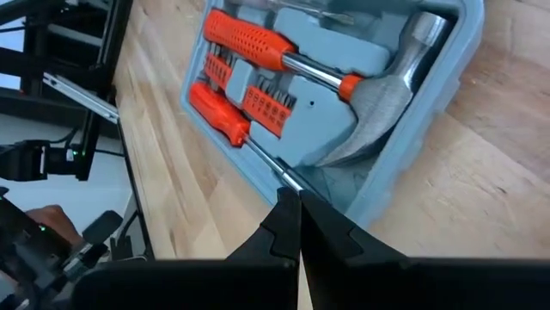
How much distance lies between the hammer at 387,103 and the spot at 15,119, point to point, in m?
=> roughly 2.610 m
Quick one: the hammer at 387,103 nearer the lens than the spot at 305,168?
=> yes
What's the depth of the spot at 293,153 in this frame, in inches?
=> roughly 5.8 in
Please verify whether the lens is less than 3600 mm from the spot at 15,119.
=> yes
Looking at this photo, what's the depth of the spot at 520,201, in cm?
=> roughly 9.6 cm
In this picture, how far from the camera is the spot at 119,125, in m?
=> roughly 0.504 m
